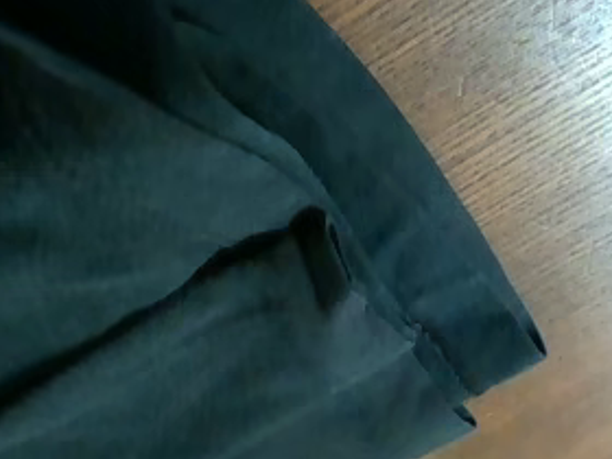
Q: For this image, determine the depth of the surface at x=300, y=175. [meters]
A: It's about 0.159 meters away.
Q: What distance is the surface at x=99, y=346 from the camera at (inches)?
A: The surface at x=99, y=346 sits about 7.0 inches away.
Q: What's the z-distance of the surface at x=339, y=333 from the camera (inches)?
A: 7.0 inches or so.
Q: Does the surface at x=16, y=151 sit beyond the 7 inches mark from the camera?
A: No.
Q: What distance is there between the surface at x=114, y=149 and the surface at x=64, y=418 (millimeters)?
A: Around 85 millimeters, point to point.
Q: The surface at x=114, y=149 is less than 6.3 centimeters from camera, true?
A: No.
